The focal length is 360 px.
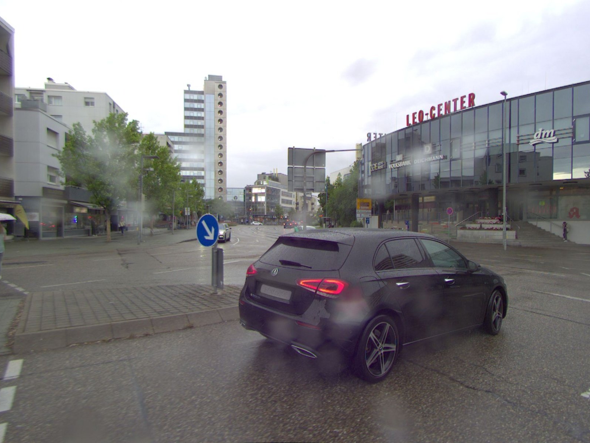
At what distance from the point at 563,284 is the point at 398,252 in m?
8.67

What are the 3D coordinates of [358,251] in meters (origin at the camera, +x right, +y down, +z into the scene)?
(0.63, 0.29, 3.59)

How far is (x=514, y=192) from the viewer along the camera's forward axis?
126 feet

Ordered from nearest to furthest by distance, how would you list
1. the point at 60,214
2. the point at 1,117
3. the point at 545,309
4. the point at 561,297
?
the point at 545,309, the point at 561,297, the point at 1,117, the point at 60,214

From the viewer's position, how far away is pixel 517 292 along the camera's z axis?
330 inches

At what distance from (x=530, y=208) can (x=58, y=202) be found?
42133 millimetres

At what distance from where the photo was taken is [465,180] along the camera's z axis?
31.5 metres

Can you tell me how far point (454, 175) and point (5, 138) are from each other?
114 ft

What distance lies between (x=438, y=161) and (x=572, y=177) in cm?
1013

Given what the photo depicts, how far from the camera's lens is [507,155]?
1234 inches

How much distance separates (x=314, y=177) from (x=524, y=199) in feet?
81.6

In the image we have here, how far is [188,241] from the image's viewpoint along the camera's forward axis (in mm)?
6493

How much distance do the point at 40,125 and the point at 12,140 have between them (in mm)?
2040

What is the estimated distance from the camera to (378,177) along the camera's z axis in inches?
1799

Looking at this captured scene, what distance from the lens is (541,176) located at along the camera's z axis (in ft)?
96.7

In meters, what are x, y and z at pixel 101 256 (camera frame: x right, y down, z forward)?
(-7.52, 1.31, 13.94)

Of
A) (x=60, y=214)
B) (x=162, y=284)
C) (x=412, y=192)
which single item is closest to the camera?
(x=162, y=284)

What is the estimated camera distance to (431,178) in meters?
32.4

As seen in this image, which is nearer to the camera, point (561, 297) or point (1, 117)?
point (561, 297)

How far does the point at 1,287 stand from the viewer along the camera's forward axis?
800 cm

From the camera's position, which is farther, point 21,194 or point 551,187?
point 551,187

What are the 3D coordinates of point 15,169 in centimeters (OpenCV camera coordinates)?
(-2012, -360, 2569)

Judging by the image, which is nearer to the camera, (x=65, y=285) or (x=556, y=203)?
(x=65, y=285)
